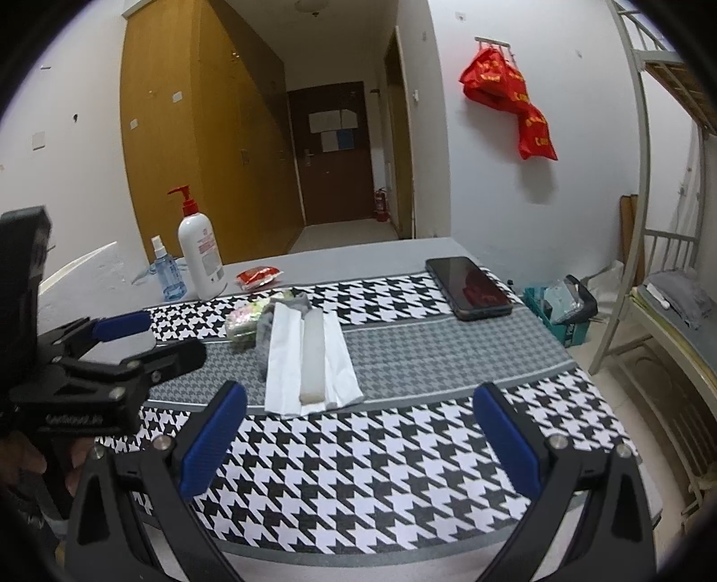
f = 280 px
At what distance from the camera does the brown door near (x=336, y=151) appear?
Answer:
About 332.9 cm.
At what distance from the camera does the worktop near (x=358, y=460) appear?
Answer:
About 17.3 cm.
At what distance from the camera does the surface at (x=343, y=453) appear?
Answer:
About 17.9 cm.
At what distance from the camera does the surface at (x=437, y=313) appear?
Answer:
About 32.1 cm.
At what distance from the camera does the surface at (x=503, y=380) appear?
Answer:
About 21.6 cm.
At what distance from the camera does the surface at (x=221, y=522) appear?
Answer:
About 12.6 cm.
